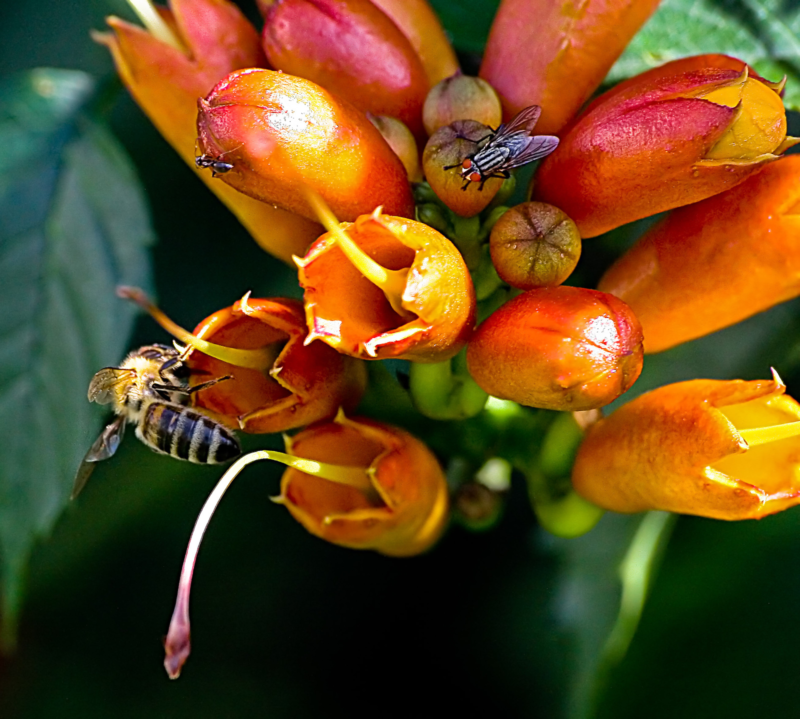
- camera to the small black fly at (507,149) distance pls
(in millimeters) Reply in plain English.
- In this image, the depth of the small black fly at (507,149) is roughly 100 mm.
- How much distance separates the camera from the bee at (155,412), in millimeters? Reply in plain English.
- From the viewpoint of this photo, the bee at (155,412) is 115 mm away.
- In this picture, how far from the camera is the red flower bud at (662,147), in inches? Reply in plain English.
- The distance from the camera to the red flower bud at (662,147) is 3.9 in.
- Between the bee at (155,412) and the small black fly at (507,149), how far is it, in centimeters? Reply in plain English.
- distance from the small black fly at (507,149) to the bee at (155,412) is roughly 3.7 cm
